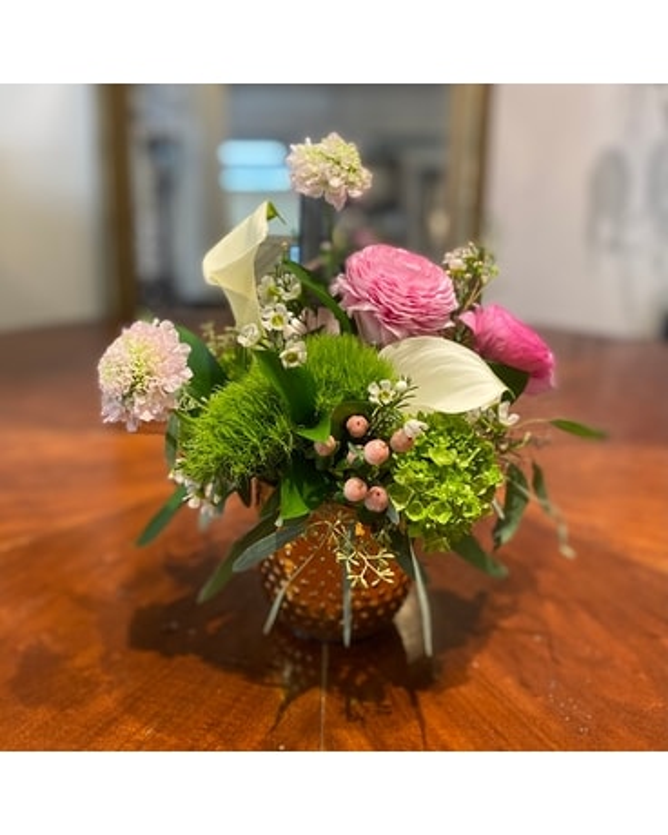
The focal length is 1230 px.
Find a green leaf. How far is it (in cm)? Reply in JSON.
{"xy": [423, 603], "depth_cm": 65.6}
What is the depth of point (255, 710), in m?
0.697
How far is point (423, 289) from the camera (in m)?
0.662
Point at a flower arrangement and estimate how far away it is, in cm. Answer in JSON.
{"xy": [342, 396], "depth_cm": 65.2}
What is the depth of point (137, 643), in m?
0.765
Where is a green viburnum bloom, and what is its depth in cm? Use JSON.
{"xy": [445, 481], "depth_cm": 63.8}
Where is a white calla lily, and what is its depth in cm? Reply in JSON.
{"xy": [238, 265], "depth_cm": 69.9}
